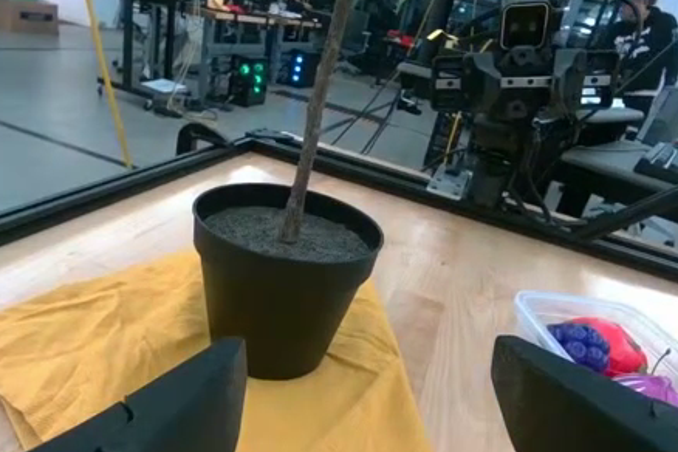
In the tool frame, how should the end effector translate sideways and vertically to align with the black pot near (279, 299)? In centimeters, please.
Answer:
3.9 cm to the left, 5.3 cm down
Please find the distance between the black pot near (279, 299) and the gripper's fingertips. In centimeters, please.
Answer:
about 17.5 cm
